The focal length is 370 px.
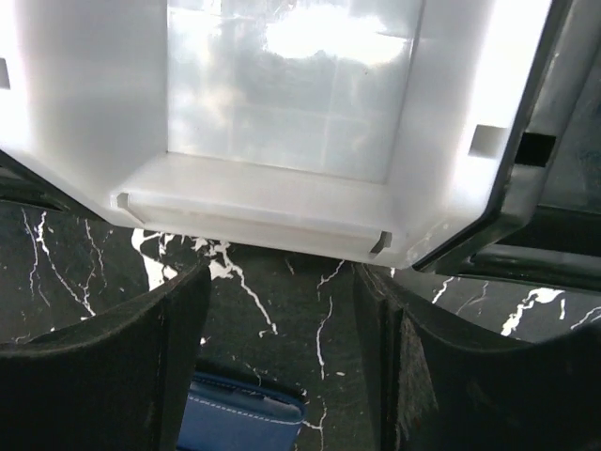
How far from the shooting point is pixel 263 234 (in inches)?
5.18

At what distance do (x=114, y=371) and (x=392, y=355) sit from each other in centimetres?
6.5

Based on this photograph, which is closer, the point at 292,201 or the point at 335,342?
the point at 292,201

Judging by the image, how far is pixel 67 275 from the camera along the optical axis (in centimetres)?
19.8

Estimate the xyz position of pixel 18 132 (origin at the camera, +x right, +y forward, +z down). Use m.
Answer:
(-0.069, 0.089, -0.024)

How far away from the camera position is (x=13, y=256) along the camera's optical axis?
197mm

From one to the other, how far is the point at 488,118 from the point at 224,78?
0.365ft

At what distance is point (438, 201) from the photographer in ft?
0.303

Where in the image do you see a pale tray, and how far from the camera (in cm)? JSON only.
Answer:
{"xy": [282, 197], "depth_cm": 13.5}

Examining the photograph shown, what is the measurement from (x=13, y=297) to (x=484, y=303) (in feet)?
0.835

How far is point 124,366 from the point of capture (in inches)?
2.85

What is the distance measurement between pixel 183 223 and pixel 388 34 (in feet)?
0.348

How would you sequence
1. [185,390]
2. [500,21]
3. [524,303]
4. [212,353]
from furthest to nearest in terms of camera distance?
[212,353], [524,303], [185,390], [500,21]

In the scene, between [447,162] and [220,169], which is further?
[220,169]

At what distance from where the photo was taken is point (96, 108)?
108mm

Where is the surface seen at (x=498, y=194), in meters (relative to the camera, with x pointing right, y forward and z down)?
(0.046, 0.085, -0.008)

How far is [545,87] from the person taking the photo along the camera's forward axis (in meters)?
0.074

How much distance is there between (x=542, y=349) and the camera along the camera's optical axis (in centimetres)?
4.3
